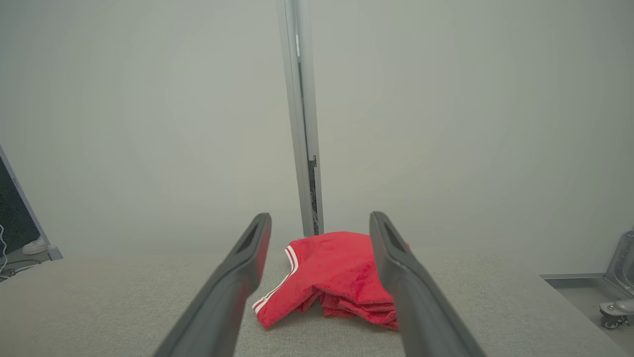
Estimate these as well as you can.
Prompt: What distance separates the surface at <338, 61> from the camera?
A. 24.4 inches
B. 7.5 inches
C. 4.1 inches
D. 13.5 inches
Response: A

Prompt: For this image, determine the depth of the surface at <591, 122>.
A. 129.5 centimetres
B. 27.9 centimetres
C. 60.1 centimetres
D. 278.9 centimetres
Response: C

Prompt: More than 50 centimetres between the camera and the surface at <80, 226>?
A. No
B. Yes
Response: B

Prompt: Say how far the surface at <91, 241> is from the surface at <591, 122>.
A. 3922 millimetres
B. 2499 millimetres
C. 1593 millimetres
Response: C

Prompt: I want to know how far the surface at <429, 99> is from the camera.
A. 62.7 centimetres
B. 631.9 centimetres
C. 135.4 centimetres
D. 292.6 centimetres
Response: A

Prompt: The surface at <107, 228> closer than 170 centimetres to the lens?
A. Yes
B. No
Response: A

